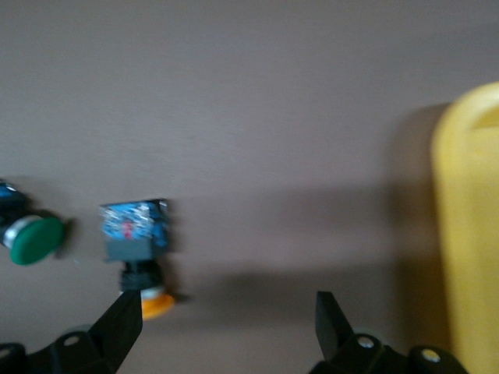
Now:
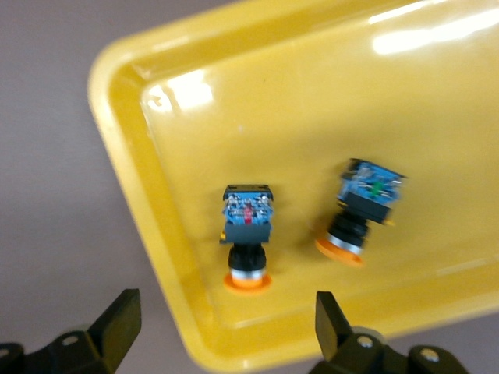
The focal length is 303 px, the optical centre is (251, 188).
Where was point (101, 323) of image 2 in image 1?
on the gripper
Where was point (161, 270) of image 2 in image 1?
[475, 354]
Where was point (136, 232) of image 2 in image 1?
[411, 294]
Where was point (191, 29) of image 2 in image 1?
out of view
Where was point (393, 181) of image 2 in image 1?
out of view
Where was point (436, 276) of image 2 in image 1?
out of view
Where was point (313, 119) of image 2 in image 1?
out of view
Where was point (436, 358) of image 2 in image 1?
on the gripper
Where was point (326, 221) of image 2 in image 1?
out of view
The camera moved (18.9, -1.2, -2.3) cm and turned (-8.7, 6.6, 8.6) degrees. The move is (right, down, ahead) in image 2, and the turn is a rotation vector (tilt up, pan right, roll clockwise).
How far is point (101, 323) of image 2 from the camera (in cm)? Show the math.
Same point in image 1: it moves with the camera, so can't triangulate
Depth by eye ≈ 11.7 cm
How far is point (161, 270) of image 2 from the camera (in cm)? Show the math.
Same point in image 1: (475, 354)
Lens distortion: small
Corrected for the turn = (475, 354) rotated by (8.7, -6.6, -8.6) degrees = (430, 261)
Disparity in x = 430 − 161 = 269 px
Pixels from centre = 430 − 251 = 179 px
Depth = (focal length × move right − pixels from centre × move ahead) / disparity = (303 × 18.9 − 179 × (-2.3)) / 269 = (5726.7 − (-411.7)) / 269 = 6138.4 / 269 = 22.8 cm
